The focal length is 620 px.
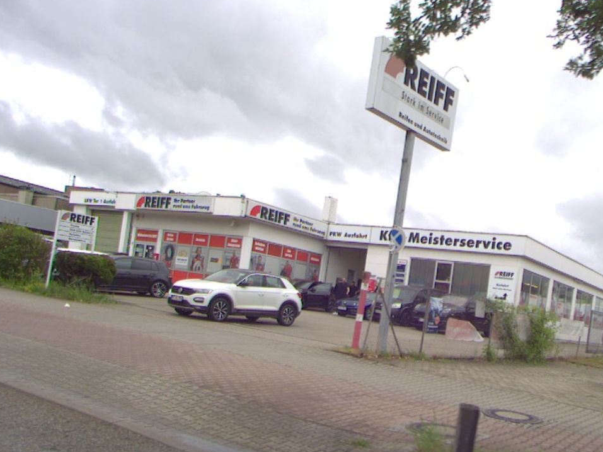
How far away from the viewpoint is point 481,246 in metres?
28.7

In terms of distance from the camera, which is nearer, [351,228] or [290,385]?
[290,385]

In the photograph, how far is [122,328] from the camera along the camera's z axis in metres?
13.4

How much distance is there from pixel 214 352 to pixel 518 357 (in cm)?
931

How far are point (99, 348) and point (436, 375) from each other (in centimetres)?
582

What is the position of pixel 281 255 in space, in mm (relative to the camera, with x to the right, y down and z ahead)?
(-961, 1512, 32756)

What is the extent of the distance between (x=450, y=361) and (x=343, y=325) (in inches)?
358

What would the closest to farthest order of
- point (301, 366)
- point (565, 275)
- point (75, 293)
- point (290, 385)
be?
point (290, 385) < point (301, 366) < point (75, 293) < point (565, 275)

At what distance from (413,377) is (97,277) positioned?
39.9 feet

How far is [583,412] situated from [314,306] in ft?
69.7

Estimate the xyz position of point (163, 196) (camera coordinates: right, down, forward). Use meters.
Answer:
(-6.97, -1.39, 33.90)

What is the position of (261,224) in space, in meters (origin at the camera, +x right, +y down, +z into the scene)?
(-1.90, -0.05, 31.39)

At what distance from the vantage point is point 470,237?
29.2m

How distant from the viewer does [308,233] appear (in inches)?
1314

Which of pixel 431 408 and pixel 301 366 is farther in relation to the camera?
pixel 301 366

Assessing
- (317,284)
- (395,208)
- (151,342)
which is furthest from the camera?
(317,284)

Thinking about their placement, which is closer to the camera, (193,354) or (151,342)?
(193,354)

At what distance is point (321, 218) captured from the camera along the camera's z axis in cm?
3619

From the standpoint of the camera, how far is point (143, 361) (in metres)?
9.56

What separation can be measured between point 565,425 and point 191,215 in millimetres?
26453

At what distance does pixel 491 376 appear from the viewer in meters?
12.0

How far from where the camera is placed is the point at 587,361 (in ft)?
63.1

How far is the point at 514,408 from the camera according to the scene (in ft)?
28.0
